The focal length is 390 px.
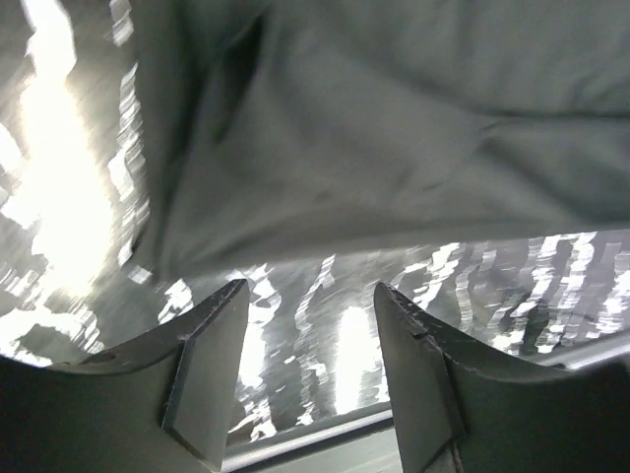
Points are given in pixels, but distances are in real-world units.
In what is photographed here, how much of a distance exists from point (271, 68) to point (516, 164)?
0.209m

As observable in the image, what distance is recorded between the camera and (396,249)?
11.49 inches

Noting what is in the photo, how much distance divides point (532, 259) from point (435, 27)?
24.1cm

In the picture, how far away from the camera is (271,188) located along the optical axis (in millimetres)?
232

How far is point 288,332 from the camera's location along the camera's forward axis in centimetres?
28.6

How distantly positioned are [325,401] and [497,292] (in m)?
0.191

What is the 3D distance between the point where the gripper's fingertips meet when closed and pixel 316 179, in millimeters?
108

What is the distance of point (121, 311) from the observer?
0.754 ft

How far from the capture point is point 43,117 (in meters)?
0.175

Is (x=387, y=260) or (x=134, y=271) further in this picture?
(x=387, y=260)

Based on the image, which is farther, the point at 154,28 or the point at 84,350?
the point at 84,350

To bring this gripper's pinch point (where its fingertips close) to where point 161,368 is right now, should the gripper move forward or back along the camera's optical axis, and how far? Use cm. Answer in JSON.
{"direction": "back", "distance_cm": 8.1}

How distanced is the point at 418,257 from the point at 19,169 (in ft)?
0.850

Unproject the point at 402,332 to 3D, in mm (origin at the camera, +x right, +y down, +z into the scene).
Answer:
(23, 25, 104)

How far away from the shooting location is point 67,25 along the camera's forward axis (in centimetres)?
16.4

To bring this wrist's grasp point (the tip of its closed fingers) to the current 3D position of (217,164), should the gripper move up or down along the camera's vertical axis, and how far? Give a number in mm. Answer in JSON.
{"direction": "up", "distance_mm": 62}

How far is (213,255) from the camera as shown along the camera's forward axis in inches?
9.30

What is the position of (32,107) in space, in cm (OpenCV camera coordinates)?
(-12.8, -6.0, 17.2)

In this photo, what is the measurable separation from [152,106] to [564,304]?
1.473 feet

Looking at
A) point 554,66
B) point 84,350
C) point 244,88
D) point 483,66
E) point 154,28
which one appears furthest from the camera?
point 554,66

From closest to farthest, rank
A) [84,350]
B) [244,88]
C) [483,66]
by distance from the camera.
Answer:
[244,88] → [84,350] → [483,66]

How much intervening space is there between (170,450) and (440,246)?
0.884 feet

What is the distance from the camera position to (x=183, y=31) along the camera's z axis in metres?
0.181

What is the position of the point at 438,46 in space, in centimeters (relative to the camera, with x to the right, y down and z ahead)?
(7.5, -11.9, 23.4)

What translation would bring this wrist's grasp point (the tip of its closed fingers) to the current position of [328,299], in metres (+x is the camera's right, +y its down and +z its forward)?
(0.011, 0.025, 0.138)

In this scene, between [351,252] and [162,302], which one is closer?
[162,302]

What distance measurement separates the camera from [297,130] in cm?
22.3
